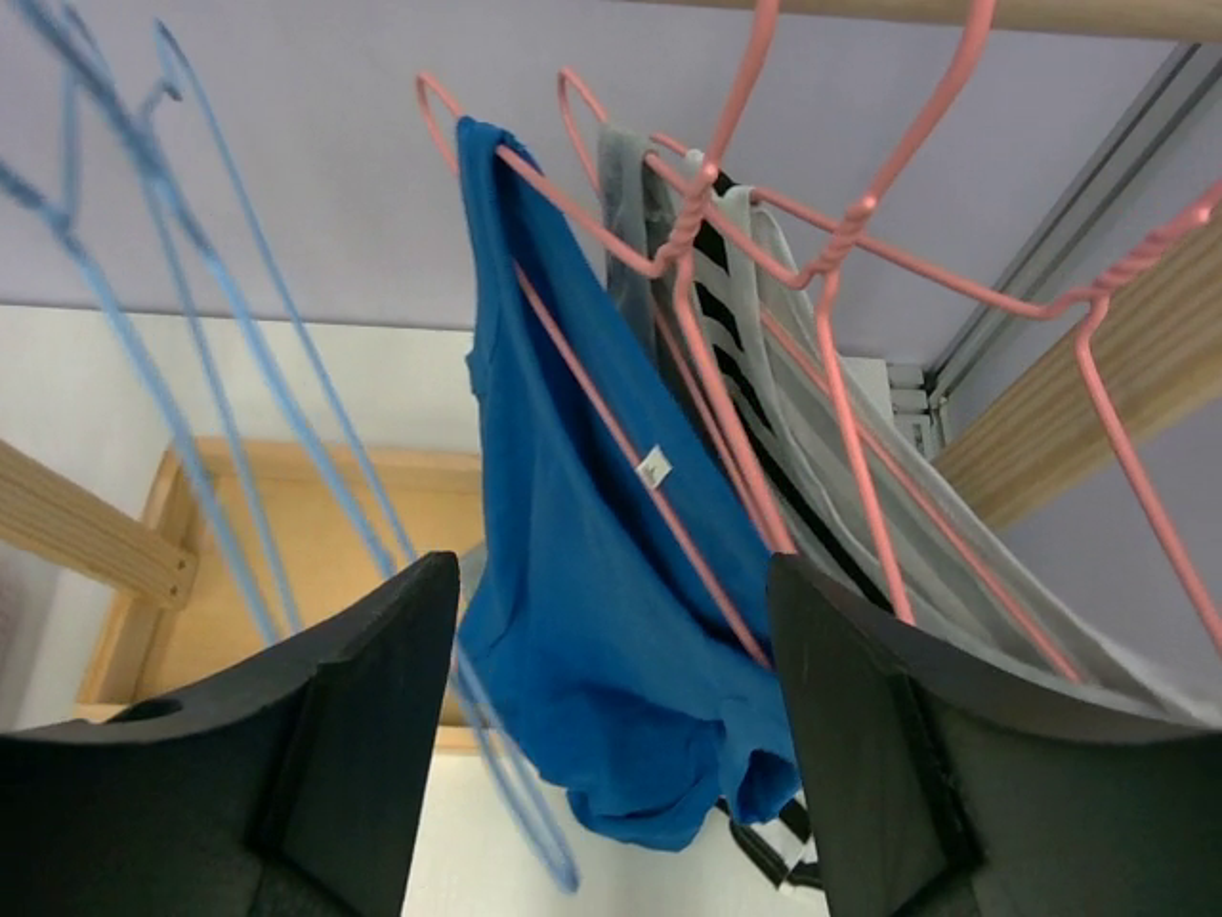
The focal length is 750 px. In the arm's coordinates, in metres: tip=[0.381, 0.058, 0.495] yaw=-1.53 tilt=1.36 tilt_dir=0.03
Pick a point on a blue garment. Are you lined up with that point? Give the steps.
Blue garment: at (621, 682)
Going straight down, the gripper lands at: (588, 780)
Offset right in the image ≈ 0.021 m
Offset up in the image ≈ 0.058 m
Image right, in the arm's axes = (cos(yaw), sin(yaw)) = (cos(-1.53), sin(-1.53)) = (0.041, -0.999)
Image up, in the arm's axes = (-sin(yaw), cos(yaw)) = (0.999, 0.041)
Move = offset right * image right + offset up * image up = 0.021 * (0.041, -0.999) + 0.058 * (0.999, 0.041) = (0.059, -0.019) m
New position = tip + move = (0.381, 0.058) + (0.059, -0.019) = (0.440, 0.039) m
Length of the move = sqrt(0.059^2 + (-0.019)^2) = 0.062 m
Lined up (within 0.02 m)? 0.062 >= 0.02, so no
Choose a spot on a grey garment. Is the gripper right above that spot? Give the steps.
Grey garment: at (1131, 682)
Going straight down, the gripper lands at: (588, 780)
Offset right in the image ≈ 0.174 m
Offset up in the image ≈ -0.002 m
Image right, in the arm's axes = (cos(yaw), sin(yaw)) = (cos(-1.53), sin(-1.53)) = (0.041, -0.999)
Image up, in the arm's axes = (-sin(yaw), cos(yaw)) = (0.999, 0.041)
Move = offset right * image right + offset up * image up = 0.174 * (0.041, -0.999) + (-0.002) * (0.999, 0.041) = (0.005, -0.174) m
New position = tip + move = (0.381, 0.058) + (0.005, -0.174) = (0.386, -0.116) m
Length of the move = sqrt(0.005^2 + (-0.174)^2) = 0.174 m
Lined up (within 0.02 m)? 0.174 >= 0.02, so no
